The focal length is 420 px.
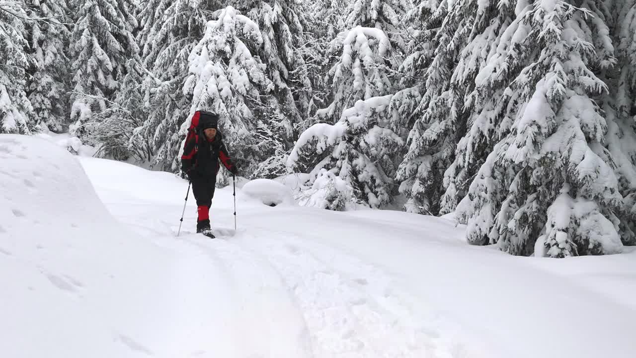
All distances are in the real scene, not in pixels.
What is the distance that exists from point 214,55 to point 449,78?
26.8 feet

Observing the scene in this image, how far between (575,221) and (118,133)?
68.6ft

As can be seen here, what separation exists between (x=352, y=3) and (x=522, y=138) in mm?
13371

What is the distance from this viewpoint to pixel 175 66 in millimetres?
17047

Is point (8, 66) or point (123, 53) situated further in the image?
point (123, 53)

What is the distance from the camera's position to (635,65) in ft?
19.3

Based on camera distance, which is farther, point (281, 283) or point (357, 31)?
point (357, 31)

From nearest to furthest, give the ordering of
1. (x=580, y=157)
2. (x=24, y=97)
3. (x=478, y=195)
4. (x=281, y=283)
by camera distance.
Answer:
(x=281, y=283) < (x=580, y=157) < (x=478, y=195) < (x=24, y=97)

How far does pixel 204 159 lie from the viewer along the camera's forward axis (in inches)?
276

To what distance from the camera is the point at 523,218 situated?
5.84 meters

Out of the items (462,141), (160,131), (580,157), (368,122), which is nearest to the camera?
(580,157)

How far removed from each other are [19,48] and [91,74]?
25.7 feet

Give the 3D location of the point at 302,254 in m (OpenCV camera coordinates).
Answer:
(-0.19, 0.97, 5.31)

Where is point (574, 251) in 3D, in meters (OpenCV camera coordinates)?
(3.24, 0.92, 5.25)

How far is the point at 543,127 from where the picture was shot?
5332mm

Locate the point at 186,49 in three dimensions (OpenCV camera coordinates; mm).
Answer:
(-5235, -5136, 16562)

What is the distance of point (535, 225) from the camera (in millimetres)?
5859

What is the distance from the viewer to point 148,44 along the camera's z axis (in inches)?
765

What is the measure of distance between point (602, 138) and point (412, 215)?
435cm

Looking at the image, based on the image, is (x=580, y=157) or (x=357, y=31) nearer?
(x=580, y=157)

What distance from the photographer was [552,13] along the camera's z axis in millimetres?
5461

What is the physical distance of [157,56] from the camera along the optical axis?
1903 centimetres

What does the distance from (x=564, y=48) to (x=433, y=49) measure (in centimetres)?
635
